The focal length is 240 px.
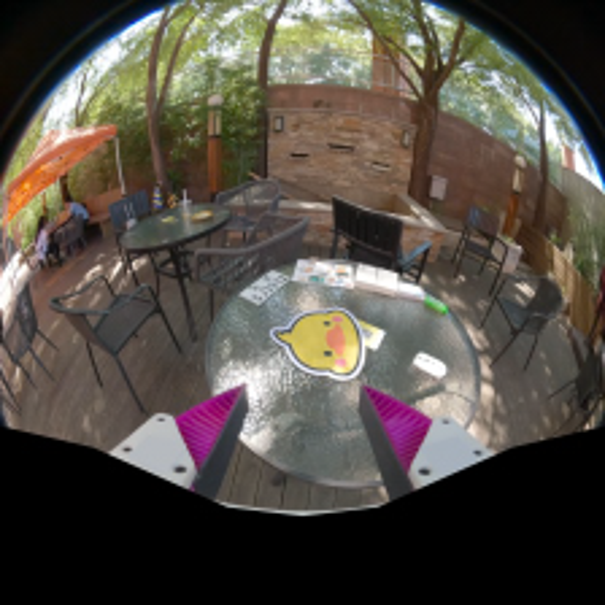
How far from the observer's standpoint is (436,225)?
8.053 ft

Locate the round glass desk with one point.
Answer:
[257,406]

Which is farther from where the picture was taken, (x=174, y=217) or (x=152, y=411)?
(x=174, y=217)

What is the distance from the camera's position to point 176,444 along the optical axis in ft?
0.25

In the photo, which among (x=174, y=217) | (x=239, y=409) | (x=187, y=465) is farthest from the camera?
(x=174, y=217)

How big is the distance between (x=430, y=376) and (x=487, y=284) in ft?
9.16

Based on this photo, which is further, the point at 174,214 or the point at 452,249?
the point at 452,249

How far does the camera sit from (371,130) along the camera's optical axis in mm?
3197

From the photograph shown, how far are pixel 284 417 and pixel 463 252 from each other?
8.570 ft

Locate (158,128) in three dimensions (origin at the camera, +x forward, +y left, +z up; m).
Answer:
(2.676, 2.607, 3.121)

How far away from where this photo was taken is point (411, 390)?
1.585 feet

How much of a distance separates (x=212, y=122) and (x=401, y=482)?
12.914 feet

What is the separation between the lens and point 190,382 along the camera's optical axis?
48.98 inches

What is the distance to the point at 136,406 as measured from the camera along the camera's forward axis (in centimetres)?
102.1

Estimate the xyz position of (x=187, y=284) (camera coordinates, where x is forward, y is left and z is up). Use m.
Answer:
(2.009, 1.067, 0.156)

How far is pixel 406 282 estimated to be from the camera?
2.724ft

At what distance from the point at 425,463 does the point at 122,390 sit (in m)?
1.64

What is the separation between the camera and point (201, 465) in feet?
0.23
